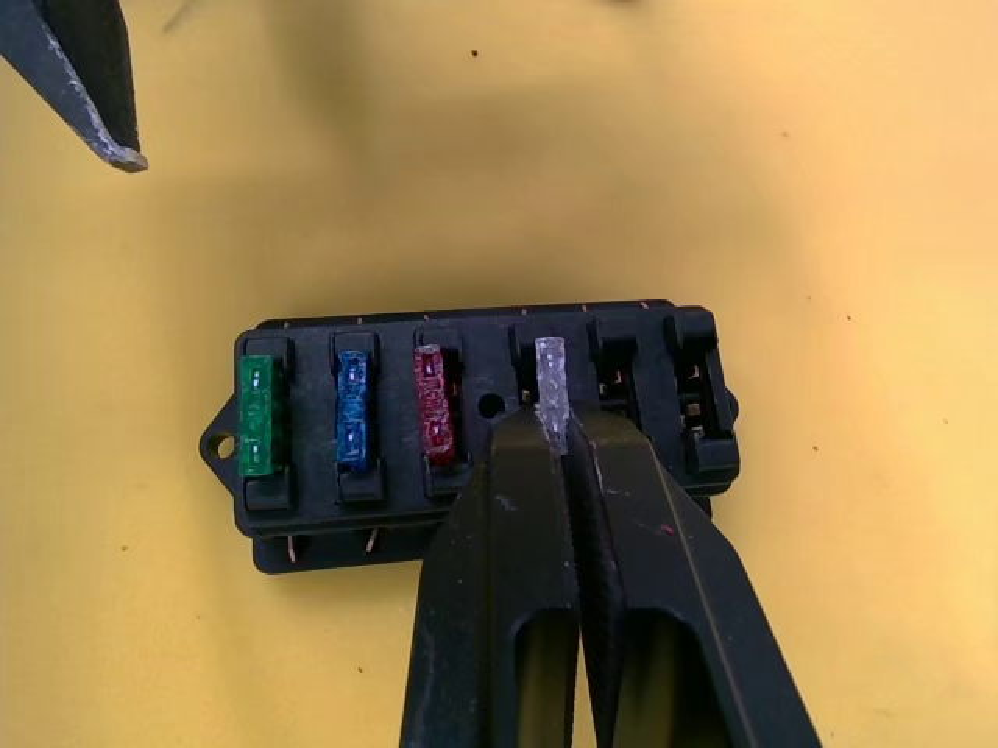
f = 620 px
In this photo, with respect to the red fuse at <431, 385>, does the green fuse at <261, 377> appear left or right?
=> left
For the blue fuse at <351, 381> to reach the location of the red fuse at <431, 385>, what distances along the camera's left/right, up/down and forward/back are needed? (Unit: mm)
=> 14 mm right, 1 mm down and 1 mm back
